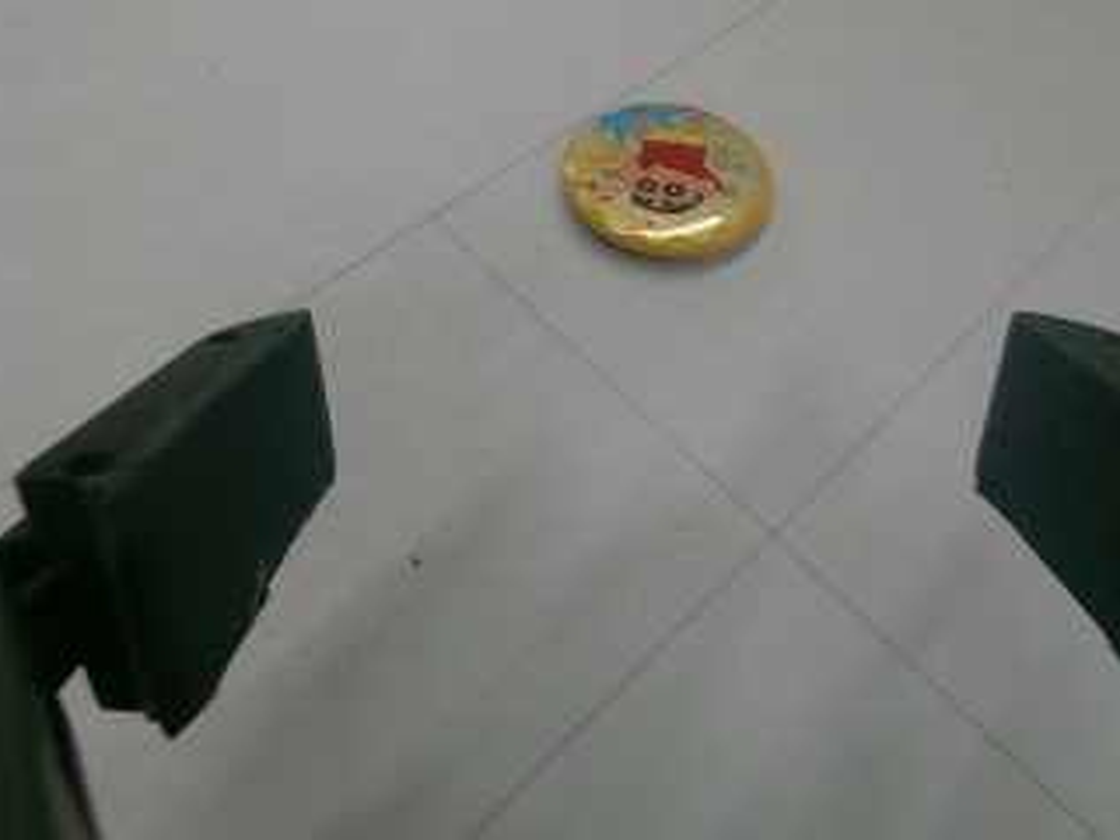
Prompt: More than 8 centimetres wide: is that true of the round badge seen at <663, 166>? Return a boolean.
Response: False

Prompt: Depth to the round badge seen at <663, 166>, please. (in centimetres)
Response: Roughly 15.6 centimetres.

